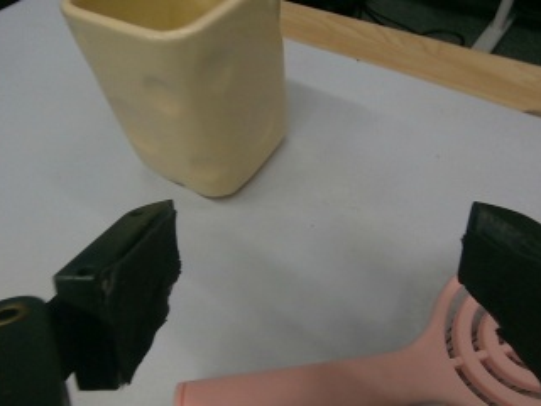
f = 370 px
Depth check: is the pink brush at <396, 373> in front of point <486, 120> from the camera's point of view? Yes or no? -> yes
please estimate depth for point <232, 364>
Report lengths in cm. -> Looks like 17.4 centimetres.
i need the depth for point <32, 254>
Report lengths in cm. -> Depth: 22.2 centimetres.
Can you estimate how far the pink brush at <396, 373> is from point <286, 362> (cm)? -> Somewhere around 5.1 centimetres.
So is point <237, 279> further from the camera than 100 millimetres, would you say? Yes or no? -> yes
